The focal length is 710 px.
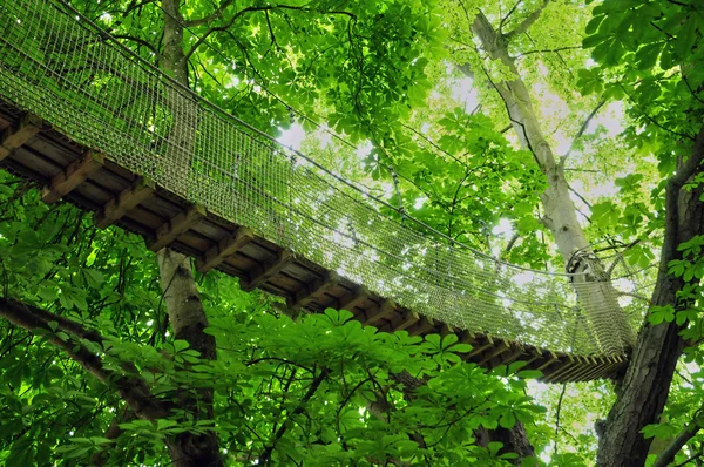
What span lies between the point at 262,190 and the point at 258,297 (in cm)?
216

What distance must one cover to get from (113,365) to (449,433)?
1.41 metres

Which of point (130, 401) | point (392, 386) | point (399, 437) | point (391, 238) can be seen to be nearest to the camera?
point (399, 437)

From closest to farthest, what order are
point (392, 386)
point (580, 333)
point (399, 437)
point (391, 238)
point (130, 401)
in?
point (399, 437) → point (130, 401) → point (392, 386) → point (391, 238) → point (580, 333)

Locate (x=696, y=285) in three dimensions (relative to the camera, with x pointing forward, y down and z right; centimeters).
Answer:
(401, 30, 195)

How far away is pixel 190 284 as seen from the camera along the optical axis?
393 centimetres

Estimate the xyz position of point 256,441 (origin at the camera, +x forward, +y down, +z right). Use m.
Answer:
(3.09, 0.91, -0.42)

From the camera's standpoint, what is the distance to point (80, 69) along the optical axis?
137 inches

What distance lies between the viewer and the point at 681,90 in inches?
130

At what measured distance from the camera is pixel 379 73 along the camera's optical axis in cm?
502

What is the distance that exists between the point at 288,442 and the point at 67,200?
1519 millimetres

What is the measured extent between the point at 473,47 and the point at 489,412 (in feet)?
18.4

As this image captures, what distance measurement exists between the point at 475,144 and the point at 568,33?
3.89 metres

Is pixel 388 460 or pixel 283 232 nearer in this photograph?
pixel 388 460

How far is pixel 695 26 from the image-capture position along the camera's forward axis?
199cm

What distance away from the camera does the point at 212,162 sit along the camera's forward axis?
3842 millimetres

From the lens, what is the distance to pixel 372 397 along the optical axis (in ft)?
9.91

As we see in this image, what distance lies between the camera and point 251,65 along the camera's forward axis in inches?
219

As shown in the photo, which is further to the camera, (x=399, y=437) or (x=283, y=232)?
(x=283, y=232)

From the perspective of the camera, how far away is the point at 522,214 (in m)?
6.62

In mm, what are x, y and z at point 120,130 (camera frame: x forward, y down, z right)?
(3295, -479, -1081)

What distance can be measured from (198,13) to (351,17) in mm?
2142

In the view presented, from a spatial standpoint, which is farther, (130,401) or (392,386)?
(392,386)
